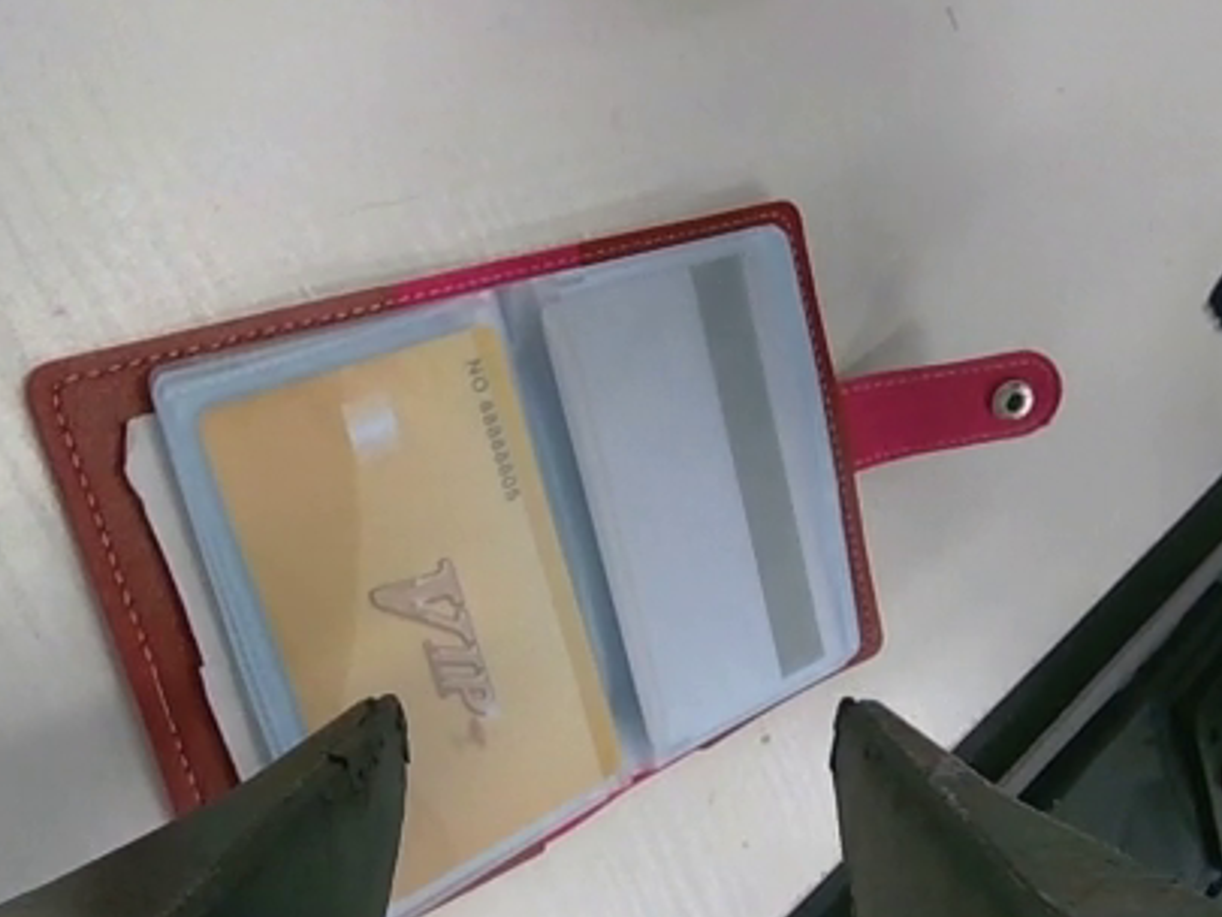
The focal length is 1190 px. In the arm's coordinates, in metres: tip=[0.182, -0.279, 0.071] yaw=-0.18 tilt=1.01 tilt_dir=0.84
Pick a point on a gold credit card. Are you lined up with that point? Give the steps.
Gold credit card: pixel (384, 496)
Where the gripper would land if it went straight down: (395, 674)
Gap right in the image ≈ -0.001 m
Gap up in the image ≈ 0.028 m
Image right, in the arm's axes = (cos(yaw), sin(yaw)) = (cos(-0.18), sin(-0.18)) = (0.984, -0.179)
Image up, in the arm's axes = (-sin(yaw), cos(yaw)) = (0.179, 0.984)
Move = gap right · image right + gap up · image up = -0.001 · (0.984, -0.179) + 0.028 · (0.179, 0.984) = (0.004, 0.028) m
Target = tip + move = (0.182, -0.279) + (0.004, 0.028) = (0.186, -0.251) m
Length of the move = √(0.004² + 0.028²) = 0.028 m
Lined up (within 0.02 m)? 0.028 ≥ 0.02, so no
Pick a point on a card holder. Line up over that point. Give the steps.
Card holder: pixel (686, 432)
Where the gripper would land if it went straight down: (395, 674)
Gap right in the image ≈ 0.062 m
Gap up in the image ≈ 0.041 m
Image right, in the arm's axes = (cos(yaw), sin(yaw)) = (cos(-0.18), sin(-0.18)) = (0.984, -0.179)
Image up, in the arm's axes = (-sin(yaw), cos(yaw)) = (0.179, 0.984)
Move = gap right · image right + gap up · image up = 0.062 · (0.984, -0.179) + 0.041 · (0.179, 0.984) = (0.068, 0.029) m
Target = tip + move = (0.182, -0.279) + (0.068, 0.029) = (0.250, -0.250) m
Length of the move = √(0.068² + 0.029²) = 0.074 m
Already lined up (within 0.02 m)? 0.074 ≥ 0.02, so no
